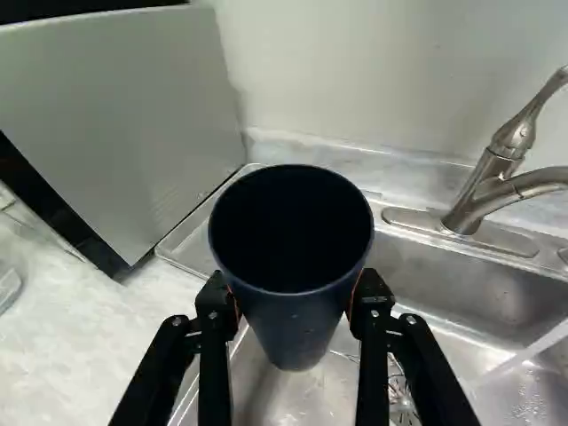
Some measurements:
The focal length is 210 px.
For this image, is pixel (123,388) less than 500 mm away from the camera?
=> Yes
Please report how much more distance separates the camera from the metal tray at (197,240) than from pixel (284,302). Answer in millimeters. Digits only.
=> 321
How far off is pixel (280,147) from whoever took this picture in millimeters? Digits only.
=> 521
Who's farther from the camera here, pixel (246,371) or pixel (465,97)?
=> pixel (465,97)
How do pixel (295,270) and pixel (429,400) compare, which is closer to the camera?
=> pixel (429,400)
